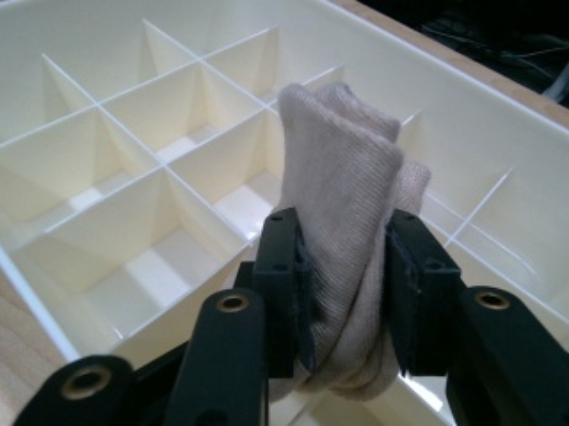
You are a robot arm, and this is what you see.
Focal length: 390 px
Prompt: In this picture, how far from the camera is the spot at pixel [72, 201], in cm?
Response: 21.6 cm

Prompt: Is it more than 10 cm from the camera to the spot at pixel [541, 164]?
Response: yep

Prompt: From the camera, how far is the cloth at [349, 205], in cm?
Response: 8.3 cm

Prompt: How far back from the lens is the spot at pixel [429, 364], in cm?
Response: 7.3 cm

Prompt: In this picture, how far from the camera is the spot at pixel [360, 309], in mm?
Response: 82 mm

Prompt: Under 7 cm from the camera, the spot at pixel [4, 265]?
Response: nope

